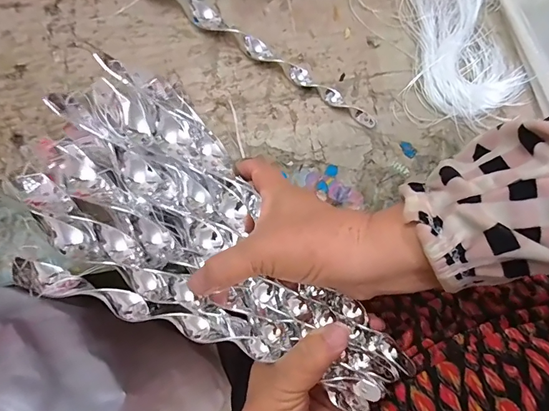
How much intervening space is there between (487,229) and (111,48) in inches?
14.22

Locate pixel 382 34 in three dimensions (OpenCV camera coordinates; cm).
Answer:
(10.4, -16.3, 36.3)

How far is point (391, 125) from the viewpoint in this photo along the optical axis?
1.113 ft

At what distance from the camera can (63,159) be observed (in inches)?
11.83

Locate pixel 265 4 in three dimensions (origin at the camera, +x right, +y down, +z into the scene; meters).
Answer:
(-0.007, -0.196, 0.381)

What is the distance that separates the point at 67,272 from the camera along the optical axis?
320mm

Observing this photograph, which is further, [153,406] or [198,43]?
[153,406]

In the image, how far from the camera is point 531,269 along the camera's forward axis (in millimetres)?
185

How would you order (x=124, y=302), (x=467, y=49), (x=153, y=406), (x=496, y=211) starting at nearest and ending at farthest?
(x=496, y=211) → (x=124, y=302) → (x=467, y=49) → (x=153, y=406)

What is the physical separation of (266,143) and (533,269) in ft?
0.742

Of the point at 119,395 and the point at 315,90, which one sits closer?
the point at 315,90

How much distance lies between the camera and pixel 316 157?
33.7 cm

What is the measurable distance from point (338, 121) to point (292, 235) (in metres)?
0.161

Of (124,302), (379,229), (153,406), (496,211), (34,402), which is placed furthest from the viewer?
(153,406)

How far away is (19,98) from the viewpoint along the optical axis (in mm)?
375

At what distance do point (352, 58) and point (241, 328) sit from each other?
0.260 meters

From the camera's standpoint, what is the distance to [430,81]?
13.46 inches

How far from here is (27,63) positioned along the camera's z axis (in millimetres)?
385

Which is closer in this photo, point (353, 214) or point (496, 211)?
point (496, 211)

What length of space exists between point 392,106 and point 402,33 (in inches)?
3.05

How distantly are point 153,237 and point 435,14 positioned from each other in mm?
324

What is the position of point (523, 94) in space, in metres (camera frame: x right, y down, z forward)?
(0.229, -0.102, 0.339)

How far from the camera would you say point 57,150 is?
300 millimetres
